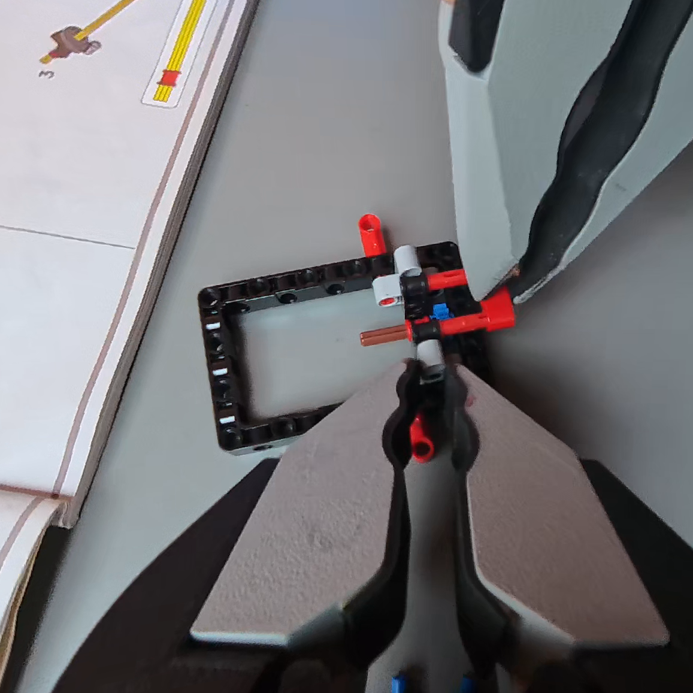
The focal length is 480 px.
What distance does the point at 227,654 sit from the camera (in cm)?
6.1

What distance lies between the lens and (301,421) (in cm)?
15.3

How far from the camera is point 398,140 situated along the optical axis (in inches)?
8.07

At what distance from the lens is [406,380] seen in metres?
0.12

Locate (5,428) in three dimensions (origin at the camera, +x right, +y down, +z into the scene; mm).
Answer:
(-100, 28, 166)

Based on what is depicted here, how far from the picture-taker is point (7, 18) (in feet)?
0.80

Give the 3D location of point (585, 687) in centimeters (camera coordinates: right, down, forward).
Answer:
(3.0, 4.3, 5.0)

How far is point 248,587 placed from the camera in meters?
0.07

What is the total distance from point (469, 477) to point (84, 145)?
0.20 metres

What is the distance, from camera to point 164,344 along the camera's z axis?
0.18 m

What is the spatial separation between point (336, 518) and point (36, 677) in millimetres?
118

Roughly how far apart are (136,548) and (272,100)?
176mm

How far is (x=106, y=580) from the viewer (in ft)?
0.48

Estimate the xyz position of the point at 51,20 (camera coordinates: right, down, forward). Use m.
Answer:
(-0.112, -0.126, 0.241)

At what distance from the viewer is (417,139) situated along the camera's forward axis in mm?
204
